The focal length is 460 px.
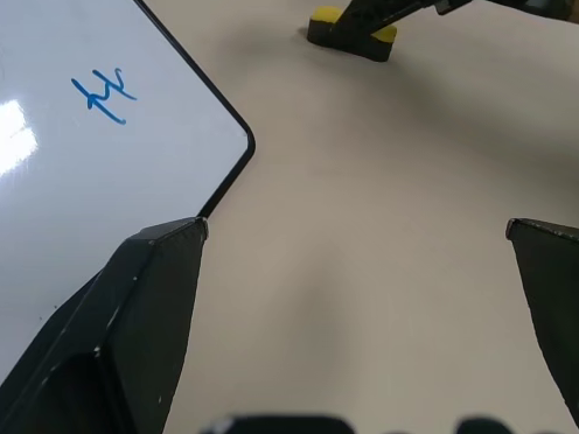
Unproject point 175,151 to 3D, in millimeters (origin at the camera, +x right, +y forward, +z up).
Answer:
(-53, 221, 31)

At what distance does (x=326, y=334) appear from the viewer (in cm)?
18.1

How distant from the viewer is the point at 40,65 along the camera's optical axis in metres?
0.18

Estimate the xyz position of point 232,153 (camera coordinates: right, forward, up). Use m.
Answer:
(-0.030, 0.248, 0.034)

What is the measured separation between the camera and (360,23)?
342 mm

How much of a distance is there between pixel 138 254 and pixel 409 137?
0.796 ft

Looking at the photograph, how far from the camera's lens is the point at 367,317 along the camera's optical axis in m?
0.19

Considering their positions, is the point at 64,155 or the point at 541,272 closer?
the point at 541,272

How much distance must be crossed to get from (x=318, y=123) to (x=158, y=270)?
22.7cm

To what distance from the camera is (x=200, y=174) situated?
0.23 m

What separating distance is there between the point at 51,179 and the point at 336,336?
122 mm

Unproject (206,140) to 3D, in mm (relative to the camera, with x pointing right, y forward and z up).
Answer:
(-42, 238, 39)

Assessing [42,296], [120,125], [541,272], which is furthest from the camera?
[120,125]

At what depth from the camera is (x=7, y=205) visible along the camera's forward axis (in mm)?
159

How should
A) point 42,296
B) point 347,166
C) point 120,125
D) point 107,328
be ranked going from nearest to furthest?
1. point 107,328
2. point 42,296
3. point 120,125
4. point 347,166

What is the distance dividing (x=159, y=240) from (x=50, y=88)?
140 millimetres

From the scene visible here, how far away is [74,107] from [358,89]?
0.20m

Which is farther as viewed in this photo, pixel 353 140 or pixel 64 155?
pixel 353 140

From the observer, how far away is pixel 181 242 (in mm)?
90

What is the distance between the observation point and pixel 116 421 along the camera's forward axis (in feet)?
0.21

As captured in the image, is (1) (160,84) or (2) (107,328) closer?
(2) (107,328)

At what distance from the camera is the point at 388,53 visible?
0.35m

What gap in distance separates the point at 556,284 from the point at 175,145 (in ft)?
0.59
